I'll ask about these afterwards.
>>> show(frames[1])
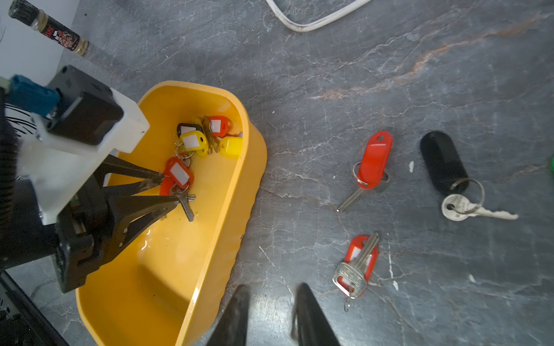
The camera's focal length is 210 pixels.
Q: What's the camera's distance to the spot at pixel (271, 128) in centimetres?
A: 23.3
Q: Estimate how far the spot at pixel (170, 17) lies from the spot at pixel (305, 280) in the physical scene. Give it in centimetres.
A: 42.9
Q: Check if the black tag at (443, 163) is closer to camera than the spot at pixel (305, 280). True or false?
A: True
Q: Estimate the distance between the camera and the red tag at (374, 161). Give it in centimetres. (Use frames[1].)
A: 17.6
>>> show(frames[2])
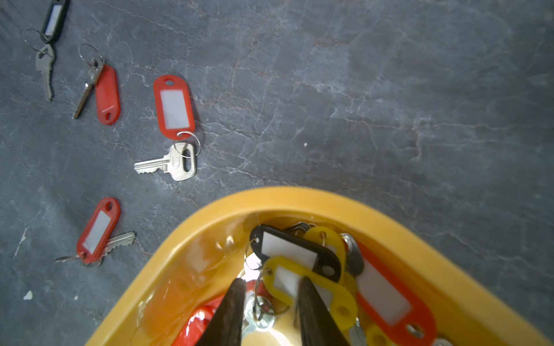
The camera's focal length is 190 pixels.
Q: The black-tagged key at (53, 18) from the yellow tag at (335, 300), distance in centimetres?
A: 32.1
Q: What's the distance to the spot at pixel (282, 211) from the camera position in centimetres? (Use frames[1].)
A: 21.1
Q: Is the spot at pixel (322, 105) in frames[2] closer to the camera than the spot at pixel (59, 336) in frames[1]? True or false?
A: True
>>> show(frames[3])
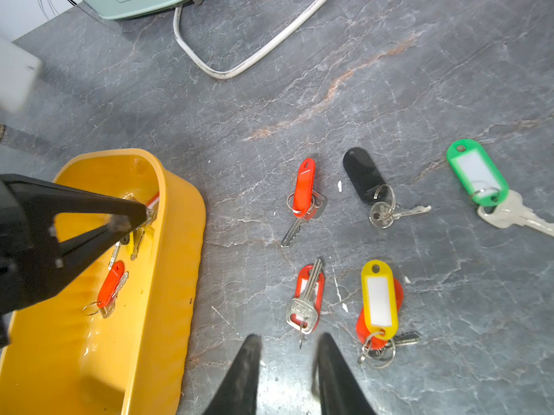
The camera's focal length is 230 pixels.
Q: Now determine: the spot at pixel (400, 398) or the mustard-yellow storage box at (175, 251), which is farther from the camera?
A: mustard-yellow storage box at (175, 251)
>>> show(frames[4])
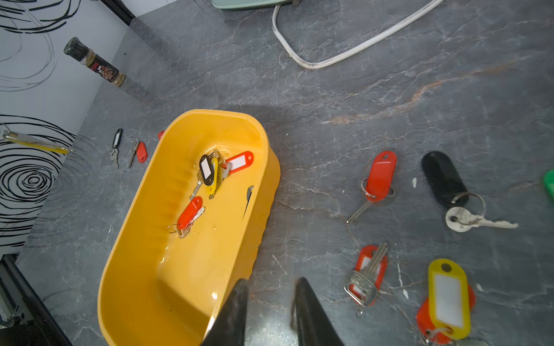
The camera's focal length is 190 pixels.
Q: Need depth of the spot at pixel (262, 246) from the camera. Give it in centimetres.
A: 22.2
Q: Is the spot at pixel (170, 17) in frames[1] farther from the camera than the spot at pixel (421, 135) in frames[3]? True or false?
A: True
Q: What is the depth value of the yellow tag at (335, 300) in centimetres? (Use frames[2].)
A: 8.7
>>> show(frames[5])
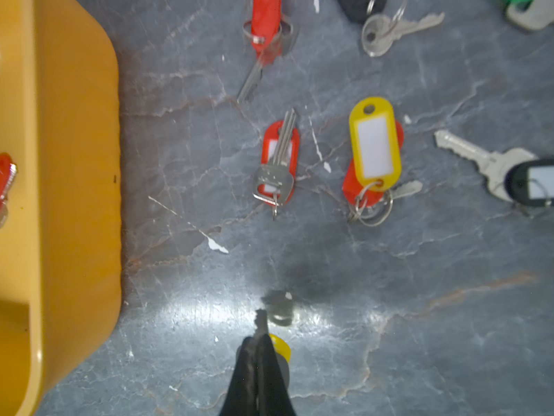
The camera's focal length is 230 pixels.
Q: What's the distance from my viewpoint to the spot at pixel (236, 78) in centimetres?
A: 14.7
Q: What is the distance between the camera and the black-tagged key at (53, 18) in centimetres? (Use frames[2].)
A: 18.5
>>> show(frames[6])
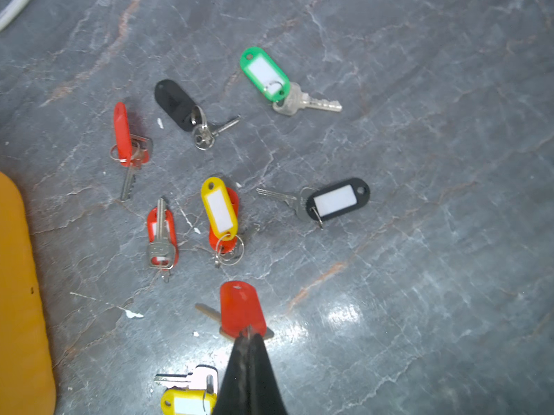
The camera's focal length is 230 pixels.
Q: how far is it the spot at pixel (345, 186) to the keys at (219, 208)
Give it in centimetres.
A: 9.8
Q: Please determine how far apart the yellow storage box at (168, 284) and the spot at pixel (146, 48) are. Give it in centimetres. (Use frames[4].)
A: 54.9
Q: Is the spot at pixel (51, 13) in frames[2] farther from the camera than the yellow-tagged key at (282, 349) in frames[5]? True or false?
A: True
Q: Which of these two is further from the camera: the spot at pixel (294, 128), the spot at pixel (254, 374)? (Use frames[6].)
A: spot at pixel (294, 128)
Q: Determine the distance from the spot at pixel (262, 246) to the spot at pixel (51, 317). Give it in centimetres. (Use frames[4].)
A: 43.7
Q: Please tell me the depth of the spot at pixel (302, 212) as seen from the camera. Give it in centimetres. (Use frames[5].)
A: 14.5
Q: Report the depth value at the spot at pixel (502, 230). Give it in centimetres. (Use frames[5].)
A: 13.4
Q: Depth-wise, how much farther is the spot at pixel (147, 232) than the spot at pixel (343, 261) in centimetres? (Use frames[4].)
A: 7.0
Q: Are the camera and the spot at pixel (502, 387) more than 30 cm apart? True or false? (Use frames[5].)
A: False
